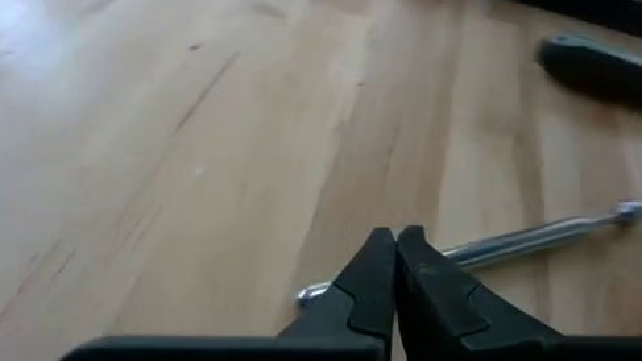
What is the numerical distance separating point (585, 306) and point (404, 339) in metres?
0.095

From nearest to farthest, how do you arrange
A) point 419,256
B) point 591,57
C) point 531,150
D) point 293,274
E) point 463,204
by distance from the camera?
point 419,256 → point 293,274 → point 463,204 → point 531,150 → point 591,57

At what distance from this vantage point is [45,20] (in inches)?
8.42

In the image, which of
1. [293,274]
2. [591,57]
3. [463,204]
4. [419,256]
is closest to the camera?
[419,256]

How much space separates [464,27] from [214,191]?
18.5cm

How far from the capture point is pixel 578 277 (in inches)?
5.98

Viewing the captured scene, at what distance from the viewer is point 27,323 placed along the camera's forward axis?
0.127 meters

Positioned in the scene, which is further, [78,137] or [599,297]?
[78,137]

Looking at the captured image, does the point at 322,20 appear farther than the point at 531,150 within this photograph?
Yes

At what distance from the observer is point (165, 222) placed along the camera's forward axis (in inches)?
5.97

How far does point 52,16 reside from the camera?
0.217m

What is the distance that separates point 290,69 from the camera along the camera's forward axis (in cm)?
21.0

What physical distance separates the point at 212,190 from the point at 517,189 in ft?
0.408

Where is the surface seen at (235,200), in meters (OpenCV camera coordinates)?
(-0.031, 0.007, 0.159)

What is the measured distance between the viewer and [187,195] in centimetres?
15.9

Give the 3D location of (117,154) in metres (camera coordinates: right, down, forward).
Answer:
(-0.076, -0.010, 0.168)

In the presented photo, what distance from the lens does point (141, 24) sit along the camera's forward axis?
0.220m

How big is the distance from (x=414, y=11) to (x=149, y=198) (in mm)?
191

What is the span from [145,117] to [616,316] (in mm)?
196

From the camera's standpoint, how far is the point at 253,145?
0.580ft

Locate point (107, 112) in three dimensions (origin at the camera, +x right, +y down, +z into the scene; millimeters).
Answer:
(-86, -28, 180)
